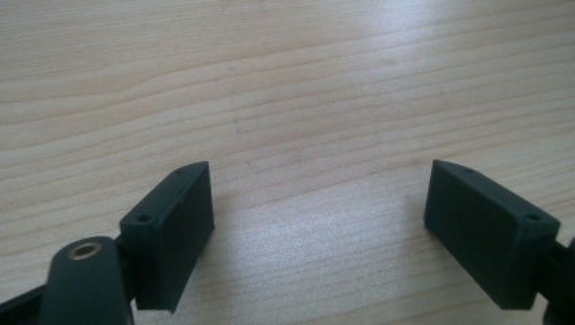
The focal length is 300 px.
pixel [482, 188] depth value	74 millimetres
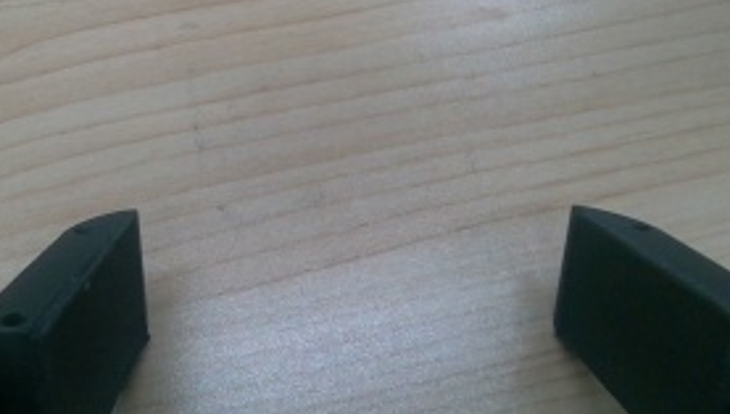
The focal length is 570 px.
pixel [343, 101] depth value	134 millimetres
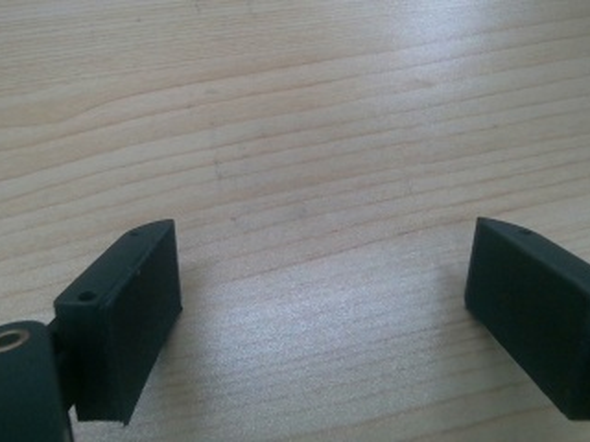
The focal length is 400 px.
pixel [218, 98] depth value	142 millimetres
